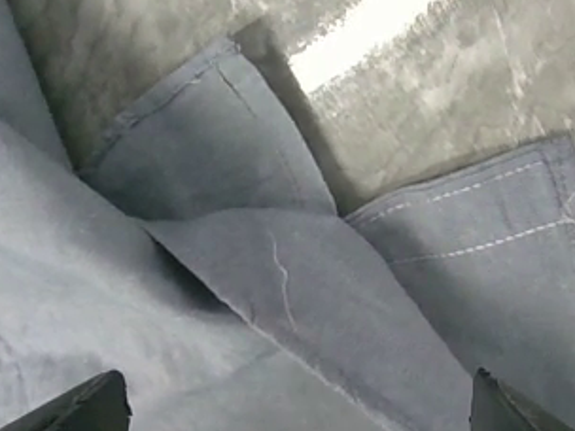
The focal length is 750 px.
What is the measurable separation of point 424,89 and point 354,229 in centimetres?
5.1

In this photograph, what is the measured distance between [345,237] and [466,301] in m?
0.045

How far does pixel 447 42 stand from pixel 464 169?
0.123 feet

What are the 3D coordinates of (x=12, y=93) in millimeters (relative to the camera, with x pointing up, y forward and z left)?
(40, 260, 92)

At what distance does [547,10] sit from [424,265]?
0.285ft

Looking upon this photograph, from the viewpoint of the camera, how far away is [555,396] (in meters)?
0.236

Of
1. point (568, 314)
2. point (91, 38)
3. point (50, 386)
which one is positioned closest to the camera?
point (568, 314)

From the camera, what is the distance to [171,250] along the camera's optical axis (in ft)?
0.836

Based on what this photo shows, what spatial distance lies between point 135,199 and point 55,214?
4.3 cm

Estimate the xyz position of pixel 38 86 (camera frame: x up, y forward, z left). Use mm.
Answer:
(45, 273, 88)

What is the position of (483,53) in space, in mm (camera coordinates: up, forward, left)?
(45, 213, -55)

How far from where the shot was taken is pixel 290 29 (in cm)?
23.8

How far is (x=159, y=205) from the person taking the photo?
0.287 metres

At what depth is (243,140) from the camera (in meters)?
0.261

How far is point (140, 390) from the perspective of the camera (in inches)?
12.41

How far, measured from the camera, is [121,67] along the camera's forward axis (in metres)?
0.275

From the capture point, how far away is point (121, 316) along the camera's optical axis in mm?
285

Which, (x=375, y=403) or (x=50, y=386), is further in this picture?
(x=50, y=386)

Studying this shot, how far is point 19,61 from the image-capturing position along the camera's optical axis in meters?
0.260

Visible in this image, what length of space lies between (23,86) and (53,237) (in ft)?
0.176

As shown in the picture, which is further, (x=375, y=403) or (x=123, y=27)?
(x=123, y=27)

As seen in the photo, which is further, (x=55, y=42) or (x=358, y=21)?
(x=55, y=42)

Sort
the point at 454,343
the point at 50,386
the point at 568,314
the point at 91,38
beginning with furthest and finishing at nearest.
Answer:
the point at 50,386, the point at 91,38, the point at 454,343, the point at 568,314
